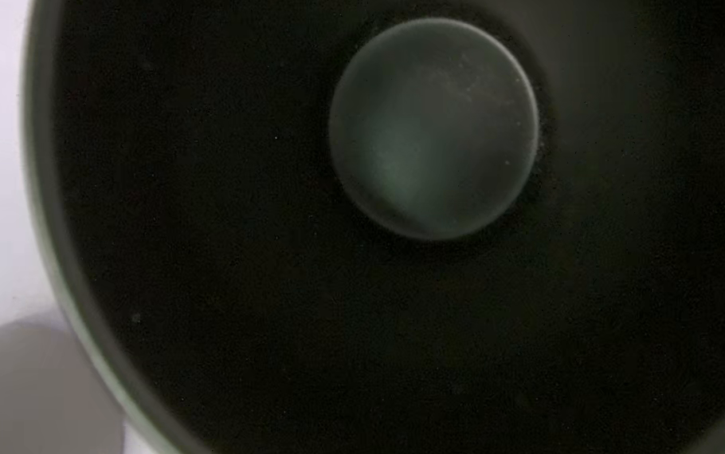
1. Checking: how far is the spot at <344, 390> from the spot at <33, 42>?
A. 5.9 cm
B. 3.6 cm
A
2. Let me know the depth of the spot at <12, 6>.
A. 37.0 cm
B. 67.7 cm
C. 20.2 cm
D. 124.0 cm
C
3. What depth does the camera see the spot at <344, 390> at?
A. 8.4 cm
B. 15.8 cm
A
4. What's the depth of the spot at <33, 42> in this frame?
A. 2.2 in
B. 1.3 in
A
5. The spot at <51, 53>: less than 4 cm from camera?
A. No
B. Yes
A
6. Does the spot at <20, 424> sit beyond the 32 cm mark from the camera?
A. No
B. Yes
A
